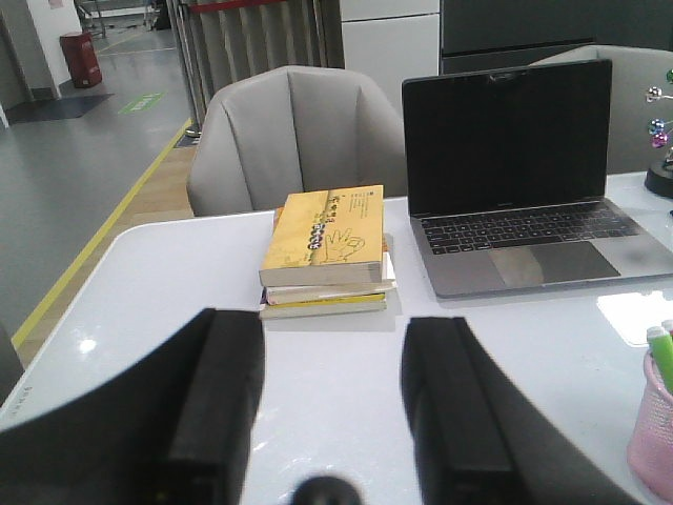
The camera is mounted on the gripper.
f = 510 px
**Question:** What depth does the camera see the surface at (388, 449) at in centimetres? Round it.
**Answer:** 45 cm

**Question:** Find the distance between the surface at (465, 435) and the camera. Measure in centimetres. Round it.
**Answer:** 8 cm

**Question:** How far does the surface at (301, 303) lie from the point of view of this shot in centimetres? Round it.
**Answer:** 62 cm

**Question:** the camera and the surface at (54, 411) less than 5 cm apart?
**Answer:** no

**Question:** Verify: the surface at (531, 426) has smaller depth from the camera than the surface at (653, 342).
**Answer:** yes

**Question:** If you stretched a string from the surface at (531, 426) straight to the surface at (301, 303), how long would it be in centimetres? Round it.
**Answer:** 55 cm

**Question:** Depth estimate for the surface at (394, 347), please. Measure in centimetres. Round it.
**Answer:** 56 cm

